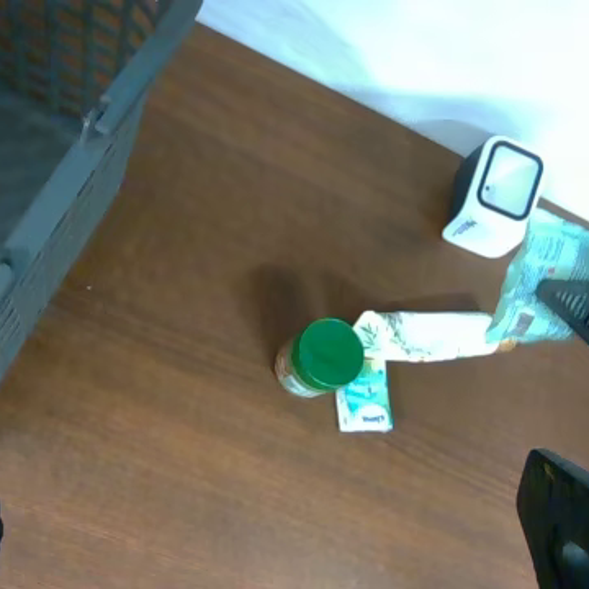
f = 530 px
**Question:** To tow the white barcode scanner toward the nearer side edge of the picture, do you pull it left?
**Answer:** no

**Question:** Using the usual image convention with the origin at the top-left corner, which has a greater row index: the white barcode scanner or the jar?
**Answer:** the jar

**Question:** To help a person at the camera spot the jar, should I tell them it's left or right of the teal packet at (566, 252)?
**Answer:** left

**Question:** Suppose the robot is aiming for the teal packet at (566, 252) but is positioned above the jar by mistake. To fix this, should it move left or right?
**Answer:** right

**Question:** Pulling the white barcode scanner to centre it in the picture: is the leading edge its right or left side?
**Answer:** left

